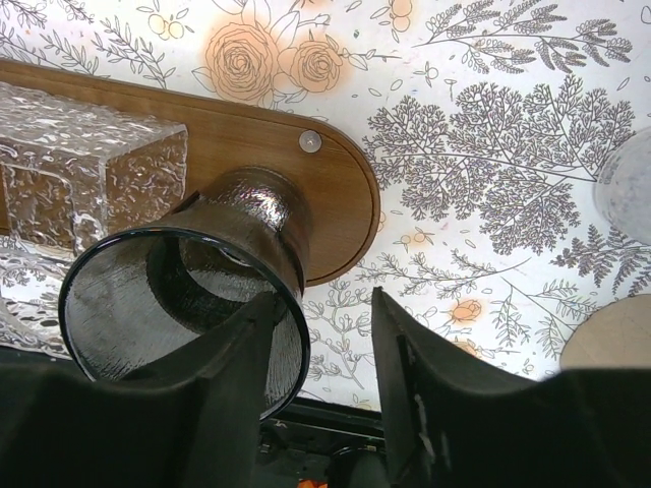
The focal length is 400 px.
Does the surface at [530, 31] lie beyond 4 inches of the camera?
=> yes
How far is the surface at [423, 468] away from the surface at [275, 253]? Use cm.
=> roughly 7.6 centimeters
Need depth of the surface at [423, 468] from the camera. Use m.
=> roughly 0.074 meters
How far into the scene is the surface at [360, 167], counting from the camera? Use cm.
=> roughly 21.1 centimeters
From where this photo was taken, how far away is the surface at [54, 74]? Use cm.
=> roughly 20.2 centimeters
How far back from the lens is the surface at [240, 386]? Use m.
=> roughly 0.095 meters
